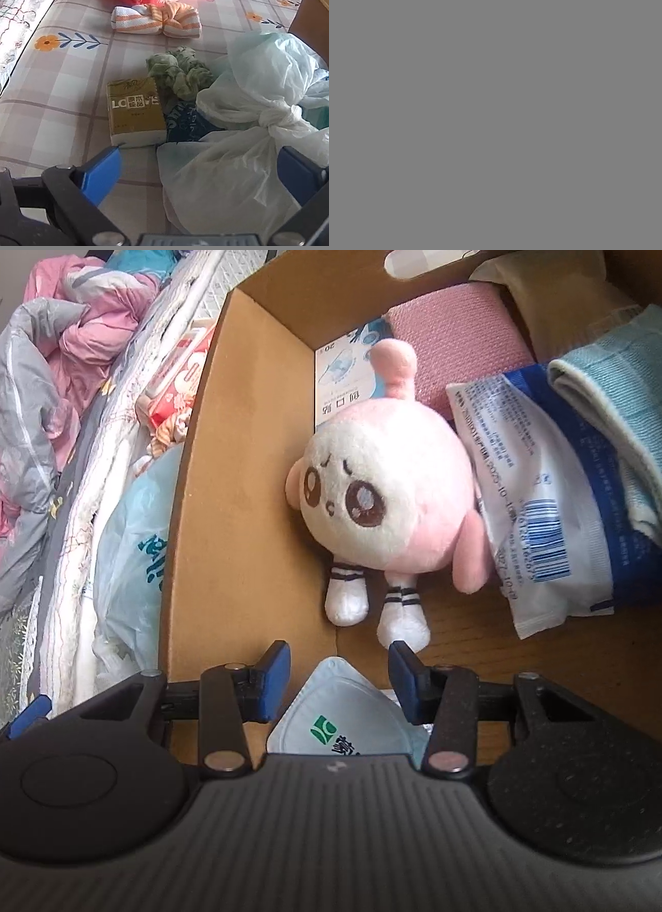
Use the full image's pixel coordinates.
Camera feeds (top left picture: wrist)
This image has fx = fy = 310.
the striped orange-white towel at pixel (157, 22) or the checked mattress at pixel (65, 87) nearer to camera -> The checked mattress.
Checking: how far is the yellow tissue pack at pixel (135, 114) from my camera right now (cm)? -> 29 cm.
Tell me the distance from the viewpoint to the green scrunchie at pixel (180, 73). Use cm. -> 34 cm.
